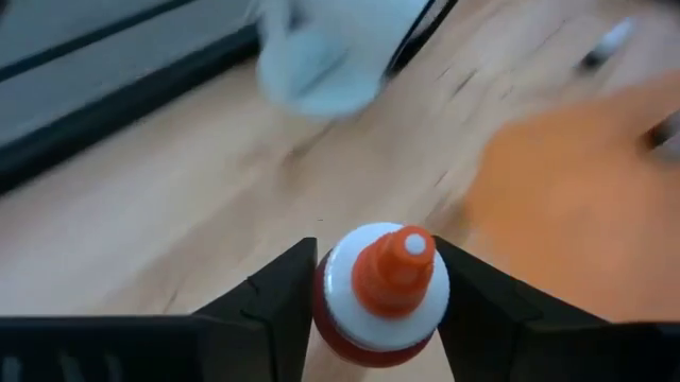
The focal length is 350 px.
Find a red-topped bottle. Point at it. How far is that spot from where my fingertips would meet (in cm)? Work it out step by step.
Where the fingertips would meet: pixel (374, 254), depth ≈ 11.0 cm
Red-topped bottle: pixel (379, 292), depth ≈ 7.2 cm
Ahead = object depth − fingertip depth = 7.2 − 11.0 = -3.8 cm
Right of the fingertips ≈ -0.2 cm
Down from the fingertips ≈ 0.2 cm
Straight-line distance = √(ahead² + right² + down²) = √((-3.8)² + (-0.2)² + 0.2²) = 3.8 cm
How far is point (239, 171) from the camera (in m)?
0.236
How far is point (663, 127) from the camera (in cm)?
28.3
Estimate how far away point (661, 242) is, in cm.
24.7
